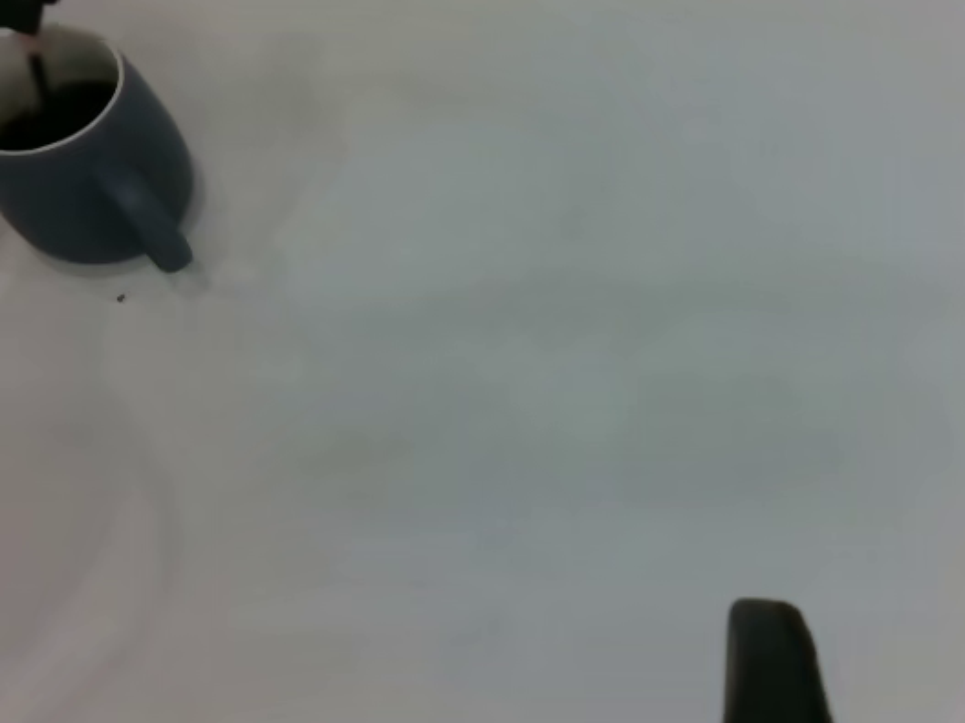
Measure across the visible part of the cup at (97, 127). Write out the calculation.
True size: about 10.8 cm
Edges: (97, 35), (97, 262)
Size in pixels = 262 - 35 = 227 px
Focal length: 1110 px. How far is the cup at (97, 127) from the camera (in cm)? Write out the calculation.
Distance from the camera = focal length * true size / size in pixels = 1110 * 10.8 / 227 = 52.8 cm
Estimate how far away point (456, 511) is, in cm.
50.0
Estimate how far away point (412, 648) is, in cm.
47.0
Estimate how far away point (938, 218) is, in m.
0.58
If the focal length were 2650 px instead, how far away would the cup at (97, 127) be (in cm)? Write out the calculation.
Distance from the camera = focal length * true size / size in pixels = 2650 * 10.8 / 227 = 126.1 cm
